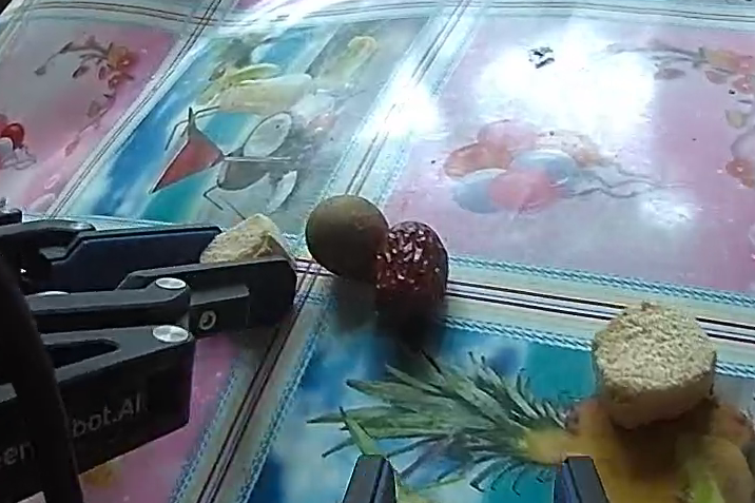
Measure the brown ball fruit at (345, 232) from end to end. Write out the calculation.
Actual span ≈ 2.1 cm
Edge pixels: (332, 272), (357, 197)
Span in pixels = √((357 - 332)² + (272 - 197)²) = 79 px
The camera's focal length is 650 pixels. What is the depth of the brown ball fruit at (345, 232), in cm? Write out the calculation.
Depth = focal length · actual span / span in pixels = 650 · 2.1 / 79 = 17.3 cm
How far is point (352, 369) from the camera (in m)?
0.166
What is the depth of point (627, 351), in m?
0.137
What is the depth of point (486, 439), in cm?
14.8
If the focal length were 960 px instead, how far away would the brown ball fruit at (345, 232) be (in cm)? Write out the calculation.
Depth = focal length · actual span / span in pixels = 960 · 2.1 / 79 = 25.5 cm
